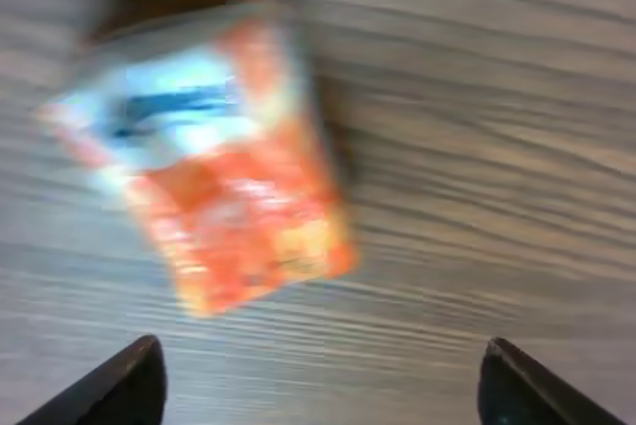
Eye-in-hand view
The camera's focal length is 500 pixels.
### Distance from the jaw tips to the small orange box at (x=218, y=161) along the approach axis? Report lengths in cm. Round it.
approximately 3 centimeters

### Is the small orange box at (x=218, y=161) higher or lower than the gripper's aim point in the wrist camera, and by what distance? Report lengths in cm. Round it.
up: 3 centimeters

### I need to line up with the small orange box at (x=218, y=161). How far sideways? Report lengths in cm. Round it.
left: 2 centimeters

